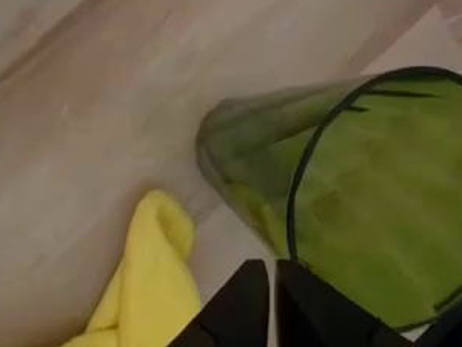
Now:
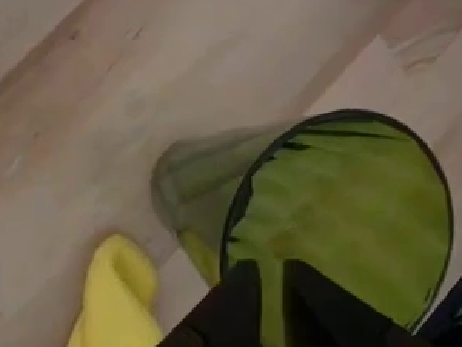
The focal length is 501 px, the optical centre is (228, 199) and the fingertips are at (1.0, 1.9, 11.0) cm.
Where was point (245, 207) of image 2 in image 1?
[308, 160]
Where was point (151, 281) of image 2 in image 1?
[190, 238]
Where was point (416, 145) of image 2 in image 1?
out of view
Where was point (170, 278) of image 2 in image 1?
[207, 234]
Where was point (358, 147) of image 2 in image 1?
[424, 109]
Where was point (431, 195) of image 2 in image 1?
out of view
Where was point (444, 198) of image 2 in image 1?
out of view
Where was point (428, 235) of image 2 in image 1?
out of view
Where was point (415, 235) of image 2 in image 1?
out of view
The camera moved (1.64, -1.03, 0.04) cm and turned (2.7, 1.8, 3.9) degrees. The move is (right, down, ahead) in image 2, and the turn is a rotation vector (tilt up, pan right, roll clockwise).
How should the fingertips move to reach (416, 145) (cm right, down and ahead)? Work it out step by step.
Match in image 1: out of view, so can't triangulate
Depth ≈ 16.9 cm
Right of the camera = (x - centre x) · depth / focal length = (416 - 228) · 16.9 / 501 = 6.3 cm
Down from the camera = (y - centre y) · depth / focal length = (145 - 199) · 16.9 / 501 = -1.8 cm
Offset = (right, down, depth) - fingertips = (6.3, -1.8, 16.9) - (1.0, 1.9, 11.0) = (5.3, -3.7, 5.9) cm
Would the fingertips close on that exact spot? no
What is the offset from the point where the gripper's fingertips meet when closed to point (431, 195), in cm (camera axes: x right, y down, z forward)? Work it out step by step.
Match in image 1: out of view, so can't triangulate
Depth ≈ 18.0 cm
Right of the camera = (x - centre x) · depth / focal length = (431 - 228) · 18.0 / 501 = 7.3 cm
Down from the camera = (y - centre y) · depth / focal length = (195 - 199) · 18.0 / 501 = -0.1 cm
Offset = (right, down, depth) - fingertips = (7.3, -0.1, 18.0) - (1.0, 1.9, 11.0) = (6.3, -2.0, 7.0) cm
Would the fingertips close on that exact spot? no
